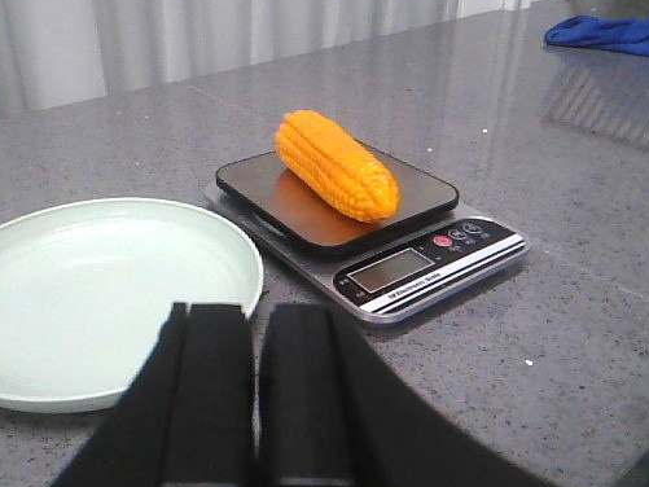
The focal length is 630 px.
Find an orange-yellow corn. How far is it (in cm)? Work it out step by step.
Position in the image: (334, 163)
Endpoints: (315, 194), (359, 143)
Span in pixels = √((359 - 315)² + (194 - 143)²) = 67 px
Real span ≈ 4.7 cm
Distance = focal length · real span / span in pixels = 630 · 4.7 / 67 = 44.2 cm
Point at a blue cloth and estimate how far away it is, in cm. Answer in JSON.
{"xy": [617, 34], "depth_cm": 93.0}
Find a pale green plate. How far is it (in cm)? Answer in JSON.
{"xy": [0, 297], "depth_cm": 39.9}
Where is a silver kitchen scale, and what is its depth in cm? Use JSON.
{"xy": [400, 268], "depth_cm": 39.8}
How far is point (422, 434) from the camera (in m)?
0.075
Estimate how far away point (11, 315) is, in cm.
38.5
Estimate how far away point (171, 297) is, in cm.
39.7
